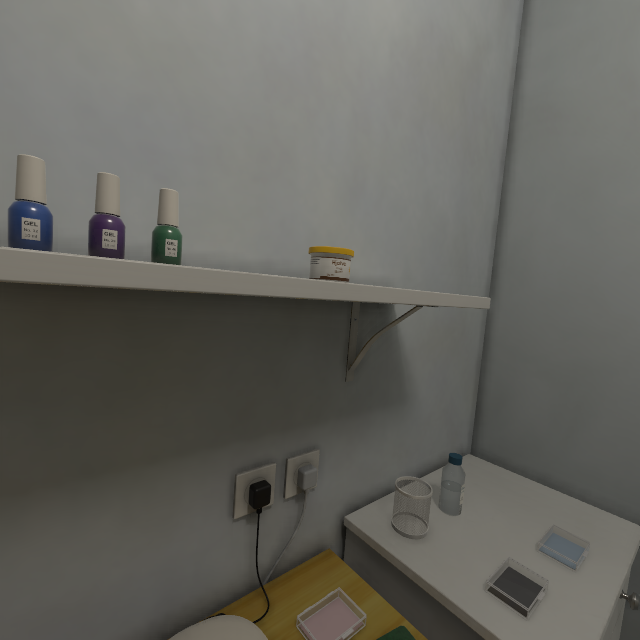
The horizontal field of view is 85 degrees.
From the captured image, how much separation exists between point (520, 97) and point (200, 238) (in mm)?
1170

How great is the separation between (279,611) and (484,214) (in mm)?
1149

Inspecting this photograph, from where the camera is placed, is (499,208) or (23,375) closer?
(23,375)

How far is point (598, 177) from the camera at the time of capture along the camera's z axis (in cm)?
95.7

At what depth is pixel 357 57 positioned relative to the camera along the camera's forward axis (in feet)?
2.266

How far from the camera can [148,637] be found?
0.550 meters

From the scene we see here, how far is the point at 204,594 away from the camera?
1.990 ft

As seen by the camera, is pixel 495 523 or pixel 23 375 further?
pixel 495 523

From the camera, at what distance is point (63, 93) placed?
409mm

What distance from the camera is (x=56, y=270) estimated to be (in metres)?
0.234

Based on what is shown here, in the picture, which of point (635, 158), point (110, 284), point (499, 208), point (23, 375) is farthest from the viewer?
point (499, 208)

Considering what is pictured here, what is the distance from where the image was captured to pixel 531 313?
1083mm

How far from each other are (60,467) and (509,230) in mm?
1275

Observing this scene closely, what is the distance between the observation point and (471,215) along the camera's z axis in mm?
1047

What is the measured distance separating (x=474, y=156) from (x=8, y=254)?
1.124 metres

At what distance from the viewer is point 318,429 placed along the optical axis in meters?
0.738

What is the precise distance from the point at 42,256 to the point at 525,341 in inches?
47.60

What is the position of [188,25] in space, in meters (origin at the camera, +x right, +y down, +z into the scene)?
(-0.185, -0.415, 0.487)

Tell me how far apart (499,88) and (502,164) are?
22.0 centimetres

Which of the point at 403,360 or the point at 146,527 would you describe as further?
the point at 403,360

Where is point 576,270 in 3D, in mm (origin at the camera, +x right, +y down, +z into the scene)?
(739, -143, 995)

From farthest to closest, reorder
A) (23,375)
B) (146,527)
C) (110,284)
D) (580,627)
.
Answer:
1. (580,627)
2. (146,527)
3. (23,375)
4. (110,284)

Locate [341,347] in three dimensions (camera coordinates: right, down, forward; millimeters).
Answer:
(47, 60, 755)
